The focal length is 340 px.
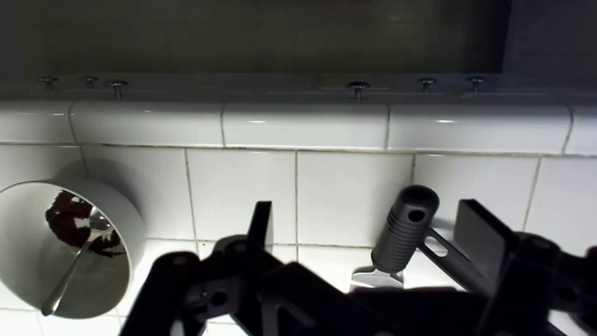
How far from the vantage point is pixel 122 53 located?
1247 mm

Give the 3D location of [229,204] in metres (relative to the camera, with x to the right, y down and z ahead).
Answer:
(-0.074, 0.036, 0.361)

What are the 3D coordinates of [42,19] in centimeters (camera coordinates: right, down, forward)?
(-93.1, -54.5, 123.8)

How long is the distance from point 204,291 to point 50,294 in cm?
33.0

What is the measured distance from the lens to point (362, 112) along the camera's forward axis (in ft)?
1.05

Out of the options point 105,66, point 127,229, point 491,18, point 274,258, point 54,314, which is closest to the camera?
point 274,258

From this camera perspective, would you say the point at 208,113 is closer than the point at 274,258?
No

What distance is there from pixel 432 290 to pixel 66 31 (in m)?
1.54

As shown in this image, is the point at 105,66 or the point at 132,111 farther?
the point at 105,66

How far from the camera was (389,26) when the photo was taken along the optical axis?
1145 mm

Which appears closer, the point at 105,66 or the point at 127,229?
the point at 127,229

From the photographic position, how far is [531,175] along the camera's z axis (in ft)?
1.05

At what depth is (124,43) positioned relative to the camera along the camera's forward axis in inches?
48.53

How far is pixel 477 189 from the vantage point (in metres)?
0.33

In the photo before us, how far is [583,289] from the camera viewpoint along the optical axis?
0.11 m

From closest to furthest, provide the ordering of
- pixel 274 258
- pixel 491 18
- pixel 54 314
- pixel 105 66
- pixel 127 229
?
1. pixel 274 258
2. pixel 127 229
3. pixel 54 314
4. pixel 491 18
5. pixel 105 66

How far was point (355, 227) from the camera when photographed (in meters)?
0.36

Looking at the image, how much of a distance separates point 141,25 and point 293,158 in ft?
3.76

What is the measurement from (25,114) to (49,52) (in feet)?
3.94

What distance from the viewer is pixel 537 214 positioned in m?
0.33

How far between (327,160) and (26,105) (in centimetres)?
31.0

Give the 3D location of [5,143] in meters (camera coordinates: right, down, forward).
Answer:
(-0.311, -0.028, 0.362)

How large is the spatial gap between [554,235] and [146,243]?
0.43m
